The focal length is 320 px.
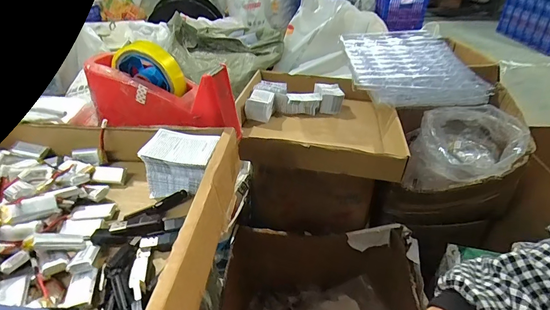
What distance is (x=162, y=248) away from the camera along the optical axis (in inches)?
11.15

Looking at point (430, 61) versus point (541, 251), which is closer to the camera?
point (541, 251)

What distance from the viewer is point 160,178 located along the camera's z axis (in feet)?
1.11

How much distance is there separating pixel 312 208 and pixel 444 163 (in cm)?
32.9

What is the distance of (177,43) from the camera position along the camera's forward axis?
1270 millimetres

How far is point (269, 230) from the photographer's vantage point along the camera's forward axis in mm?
782

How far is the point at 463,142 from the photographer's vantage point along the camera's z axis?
0.73 metres

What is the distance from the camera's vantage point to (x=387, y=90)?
69.2cm

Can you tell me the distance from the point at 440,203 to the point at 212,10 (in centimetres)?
193.1

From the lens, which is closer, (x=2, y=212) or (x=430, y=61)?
(x=2, y=212)

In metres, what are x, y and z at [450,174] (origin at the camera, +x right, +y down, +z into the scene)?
(0.391, 0.044, 0.705)

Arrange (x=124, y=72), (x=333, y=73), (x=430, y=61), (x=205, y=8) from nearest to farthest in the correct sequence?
1. (x=124, y=72)
2. (x=430, y=61)
3. (x=333, y=73)
4. (x=205, y=8)

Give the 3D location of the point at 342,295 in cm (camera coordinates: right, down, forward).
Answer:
(16.8, 35.1, 78.7)

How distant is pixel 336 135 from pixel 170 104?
436mm

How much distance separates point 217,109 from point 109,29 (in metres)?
2.21

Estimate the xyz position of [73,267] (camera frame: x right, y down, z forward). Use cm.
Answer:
(-16.3, 9.1, 25.6)

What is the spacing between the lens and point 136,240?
286 mm

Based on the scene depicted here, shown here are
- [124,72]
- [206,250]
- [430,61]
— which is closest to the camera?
[206,250]

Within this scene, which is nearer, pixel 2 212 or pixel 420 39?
pixel 2 212

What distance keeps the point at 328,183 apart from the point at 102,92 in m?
0.52

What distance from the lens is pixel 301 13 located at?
1.38 metres

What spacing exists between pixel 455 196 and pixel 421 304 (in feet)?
0.80

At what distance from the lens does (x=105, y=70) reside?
39.7 cm
